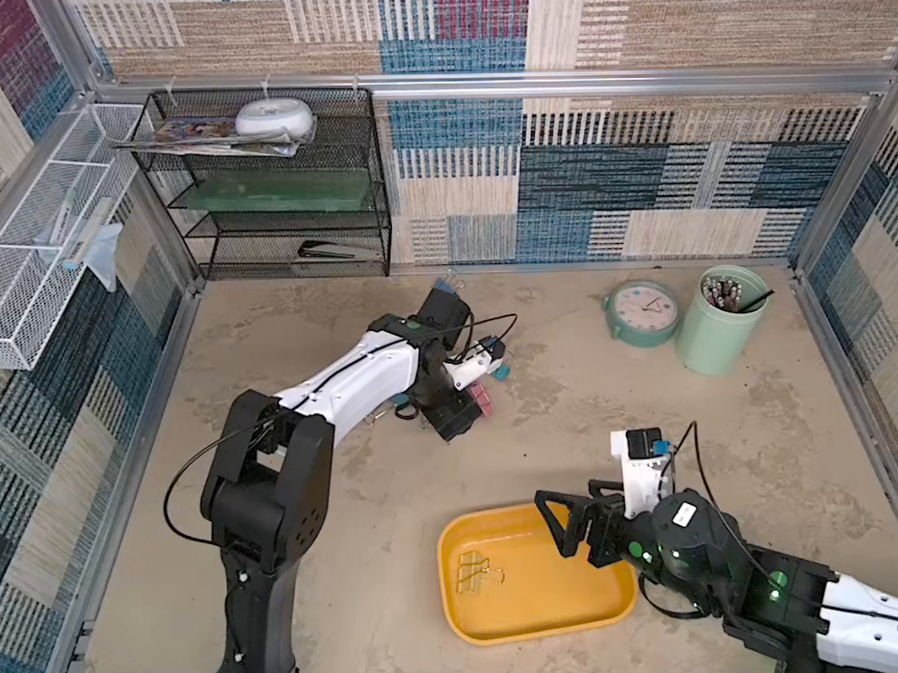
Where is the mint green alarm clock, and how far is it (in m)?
(637, 313), 1.125 m
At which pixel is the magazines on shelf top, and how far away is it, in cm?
(209, 134), 93.3 cm
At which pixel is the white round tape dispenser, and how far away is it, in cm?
(266, 119), 91.0 cm
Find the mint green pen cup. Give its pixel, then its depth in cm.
(714, 341), 103.3 cm
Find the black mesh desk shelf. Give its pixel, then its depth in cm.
(285, 183), 109.3 cm
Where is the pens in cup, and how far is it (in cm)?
(727, 295), 95.1 cm
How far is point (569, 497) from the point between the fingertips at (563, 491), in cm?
9.0
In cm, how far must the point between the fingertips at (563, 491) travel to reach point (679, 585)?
17.8
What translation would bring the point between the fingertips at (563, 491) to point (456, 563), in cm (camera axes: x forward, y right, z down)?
11.2, -13.0, 12.7
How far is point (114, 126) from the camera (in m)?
0.968
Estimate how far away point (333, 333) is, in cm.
113.9
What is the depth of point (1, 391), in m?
0.773
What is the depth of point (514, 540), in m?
0.893
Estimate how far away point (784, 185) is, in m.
1.142
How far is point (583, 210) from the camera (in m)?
1.184
